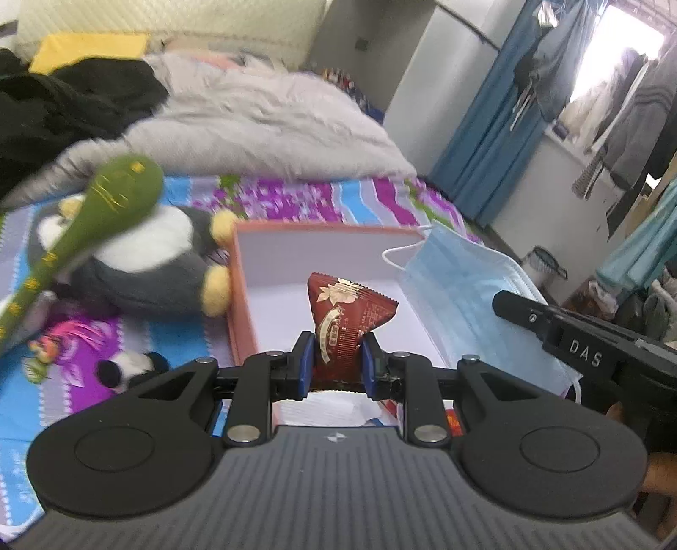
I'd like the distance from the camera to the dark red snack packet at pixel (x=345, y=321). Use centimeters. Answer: 14.7 cm
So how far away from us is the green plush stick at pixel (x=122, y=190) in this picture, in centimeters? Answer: 29.3 cm
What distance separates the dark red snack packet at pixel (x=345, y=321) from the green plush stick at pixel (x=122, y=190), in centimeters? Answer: 31.0 cm
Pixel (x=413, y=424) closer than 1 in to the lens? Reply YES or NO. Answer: NO
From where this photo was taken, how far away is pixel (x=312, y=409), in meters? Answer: 0.324 m
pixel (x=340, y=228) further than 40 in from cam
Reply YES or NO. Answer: NO
